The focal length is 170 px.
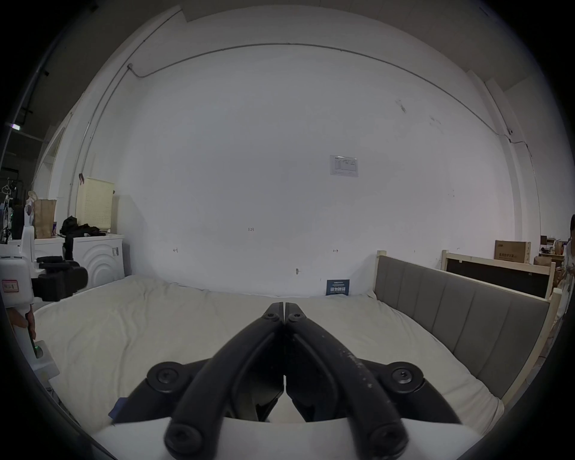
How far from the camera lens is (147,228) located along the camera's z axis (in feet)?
3.881

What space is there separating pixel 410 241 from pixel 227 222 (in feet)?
4.849

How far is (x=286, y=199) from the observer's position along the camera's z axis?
1.192m

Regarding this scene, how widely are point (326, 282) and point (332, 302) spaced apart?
0.197 meters

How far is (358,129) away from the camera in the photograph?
1.196m

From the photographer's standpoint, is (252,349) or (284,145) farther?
(284,145)

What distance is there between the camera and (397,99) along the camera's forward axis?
119.3 centimetres

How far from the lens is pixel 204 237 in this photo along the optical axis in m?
1.185

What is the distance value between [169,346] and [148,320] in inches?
8.99

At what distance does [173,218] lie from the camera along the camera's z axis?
118.4 centimetres

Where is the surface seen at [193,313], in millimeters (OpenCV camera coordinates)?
(-490, 430, 726)

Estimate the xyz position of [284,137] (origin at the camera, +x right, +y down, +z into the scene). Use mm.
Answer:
(-26, -724, 1191)

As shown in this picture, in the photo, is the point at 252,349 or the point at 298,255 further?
the point at 298,255

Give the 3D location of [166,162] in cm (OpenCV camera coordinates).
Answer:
(-107.7, -60.2, 118.3)

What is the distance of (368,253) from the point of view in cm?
119.4

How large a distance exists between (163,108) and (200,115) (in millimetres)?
598

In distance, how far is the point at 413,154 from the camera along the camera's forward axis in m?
1.200

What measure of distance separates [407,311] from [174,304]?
49.62 inches

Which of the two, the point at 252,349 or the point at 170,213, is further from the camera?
the point at 170,213

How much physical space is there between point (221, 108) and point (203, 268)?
136.8 centimetres

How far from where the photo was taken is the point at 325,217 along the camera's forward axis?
1194 mm
